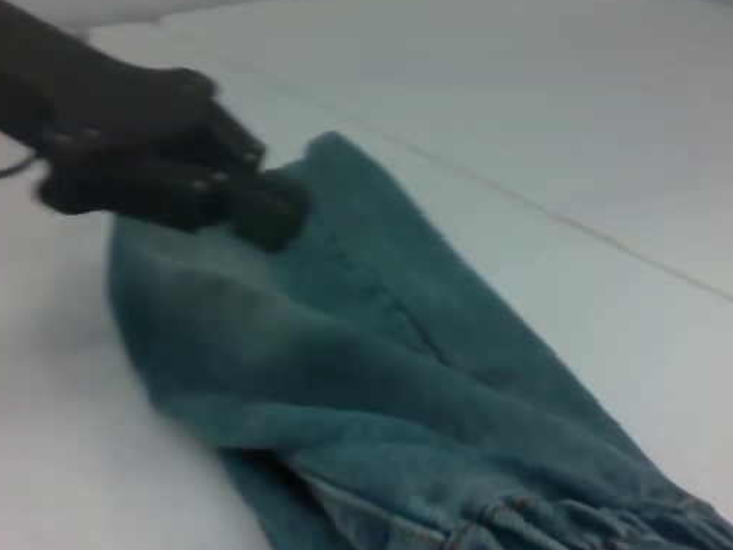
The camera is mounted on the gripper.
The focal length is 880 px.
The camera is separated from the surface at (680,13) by 99.4 centimeters.
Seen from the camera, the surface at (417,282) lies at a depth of 44.6 centimeters.
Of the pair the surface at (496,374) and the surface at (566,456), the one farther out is the surface at (496,374).
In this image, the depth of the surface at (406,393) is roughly 37.0 centimeters.
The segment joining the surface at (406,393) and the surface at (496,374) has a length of 4.8 centimeters.
